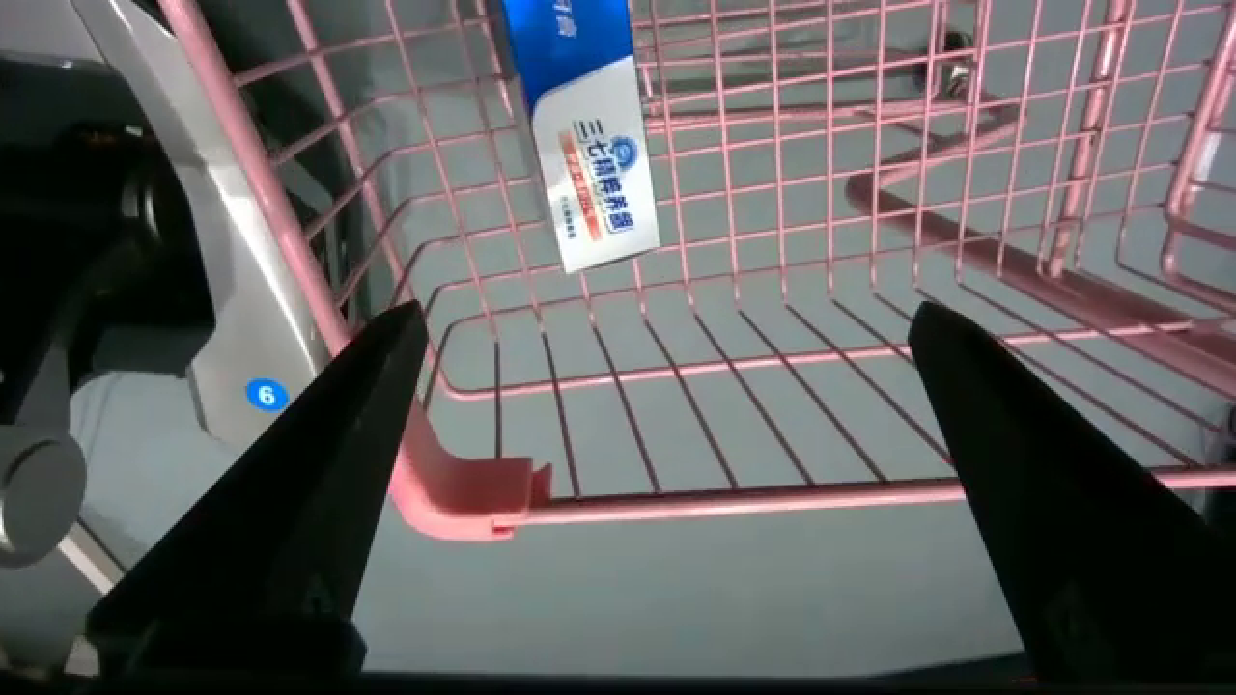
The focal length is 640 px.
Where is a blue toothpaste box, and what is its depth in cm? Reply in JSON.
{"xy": [568, 35], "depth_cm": 19.9}
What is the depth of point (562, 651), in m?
1.474
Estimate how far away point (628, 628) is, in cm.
144.2
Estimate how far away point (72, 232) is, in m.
0.700
